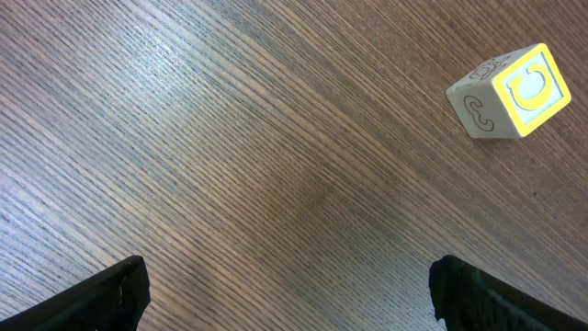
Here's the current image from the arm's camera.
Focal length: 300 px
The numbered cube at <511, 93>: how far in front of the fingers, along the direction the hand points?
5.7 cm

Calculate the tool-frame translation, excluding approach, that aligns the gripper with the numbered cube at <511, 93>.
9.3 cm to the right; 4.4 cm up

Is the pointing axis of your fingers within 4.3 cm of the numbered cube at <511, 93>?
No

